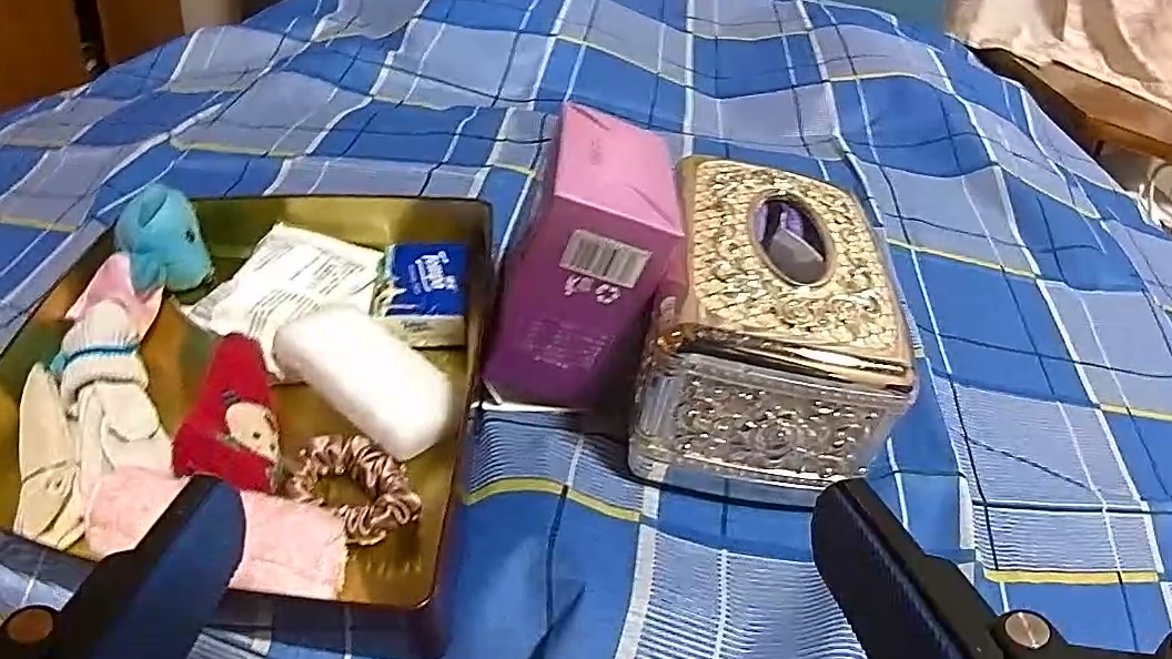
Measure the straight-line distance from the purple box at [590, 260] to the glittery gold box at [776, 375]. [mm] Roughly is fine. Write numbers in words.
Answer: ninety-three millimetres
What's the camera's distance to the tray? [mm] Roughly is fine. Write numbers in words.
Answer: two hundred fourteen millimetres
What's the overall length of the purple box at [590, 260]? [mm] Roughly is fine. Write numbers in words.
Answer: one hundred fifty-one millimetres
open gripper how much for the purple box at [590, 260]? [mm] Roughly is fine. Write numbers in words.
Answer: sixty-four millimetres
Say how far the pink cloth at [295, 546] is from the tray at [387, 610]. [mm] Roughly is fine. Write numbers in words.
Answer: fifty-five millimetres
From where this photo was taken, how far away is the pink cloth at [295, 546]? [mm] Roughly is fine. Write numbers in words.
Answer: two hundred forty-six millimetres
